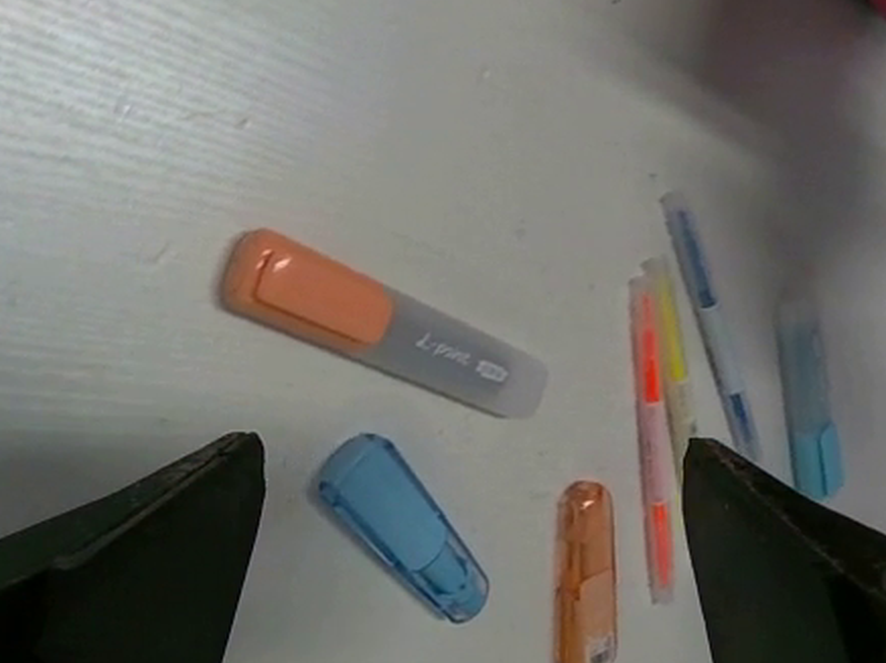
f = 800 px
Would you say the orange-capped highlighter is wider than 2 inches? no
Would you say the stubby blue marker at <400, 528> is wider than 0.4 inches? yes
Depth comparison between the white table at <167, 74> and the light blue marker at <809, 398>: which is farther? the light blue marker
In this picture, how far from the camera is the grey-blue pen at <708, 327>? (in inches) 13.8 inches
closer one? the stubby blue marker at <400, 528> / the short orange marker at <584, 582> the stubby blue marker
